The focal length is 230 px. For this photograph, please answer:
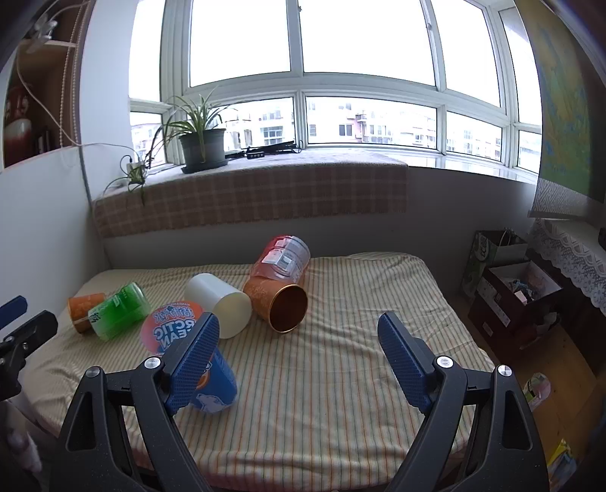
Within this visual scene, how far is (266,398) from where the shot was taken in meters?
0.23

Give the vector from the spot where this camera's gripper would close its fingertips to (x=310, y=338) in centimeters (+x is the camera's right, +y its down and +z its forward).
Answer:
(1.4, 8.4, 18.1)

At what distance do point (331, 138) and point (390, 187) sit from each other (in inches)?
31.95

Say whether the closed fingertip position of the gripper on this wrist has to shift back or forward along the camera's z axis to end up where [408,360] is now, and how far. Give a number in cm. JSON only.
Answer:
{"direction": "back", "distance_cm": 5.3}

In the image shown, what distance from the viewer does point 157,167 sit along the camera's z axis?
0.97 meters

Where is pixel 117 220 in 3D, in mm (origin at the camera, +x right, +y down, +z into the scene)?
(-544, -96, 543)

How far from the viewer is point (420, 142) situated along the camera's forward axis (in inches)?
46.87

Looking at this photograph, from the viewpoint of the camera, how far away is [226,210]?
55.1 cm

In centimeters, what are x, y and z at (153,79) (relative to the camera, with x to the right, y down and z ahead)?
(-77.6, -92.4, 80.3)

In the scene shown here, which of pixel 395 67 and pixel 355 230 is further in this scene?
pixel 395 67

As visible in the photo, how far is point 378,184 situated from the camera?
531 millimetres

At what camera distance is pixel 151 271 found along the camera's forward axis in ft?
1.61

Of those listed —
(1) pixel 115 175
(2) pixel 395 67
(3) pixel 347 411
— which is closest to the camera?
(3) pixel 347 411

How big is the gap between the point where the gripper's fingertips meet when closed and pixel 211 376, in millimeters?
123

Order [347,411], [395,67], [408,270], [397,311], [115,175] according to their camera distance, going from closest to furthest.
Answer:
[347,411]
[397,311]
[408,270]
[115,175]
[395,67]

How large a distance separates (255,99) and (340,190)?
906 mm

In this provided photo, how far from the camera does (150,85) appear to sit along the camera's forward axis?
0.80 metres

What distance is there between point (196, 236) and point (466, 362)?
2.087 ft

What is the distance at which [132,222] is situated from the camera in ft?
1.80

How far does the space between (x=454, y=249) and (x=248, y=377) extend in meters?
0.69

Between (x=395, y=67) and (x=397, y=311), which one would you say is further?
(x=395, y=67)

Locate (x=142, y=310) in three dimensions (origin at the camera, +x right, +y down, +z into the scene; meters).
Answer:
(-0.268, 0.100, 0.328)

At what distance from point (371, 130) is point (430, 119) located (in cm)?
42.7

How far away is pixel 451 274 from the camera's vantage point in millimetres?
675

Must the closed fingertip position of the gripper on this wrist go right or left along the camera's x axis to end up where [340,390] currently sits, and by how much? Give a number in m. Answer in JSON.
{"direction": "right", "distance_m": 0.047}

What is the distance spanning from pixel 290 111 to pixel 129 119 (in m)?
0.83

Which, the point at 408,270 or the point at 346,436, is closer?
the point at 346,436
